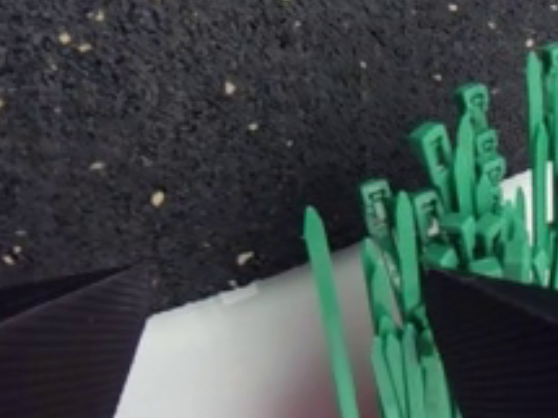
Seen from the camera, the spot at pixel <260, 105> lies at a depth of 21.2 cm.
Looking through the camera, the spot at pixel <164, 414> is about 21.9 cm away.
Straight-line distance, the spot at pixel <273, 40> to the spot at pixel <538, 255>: 12.1 cm.
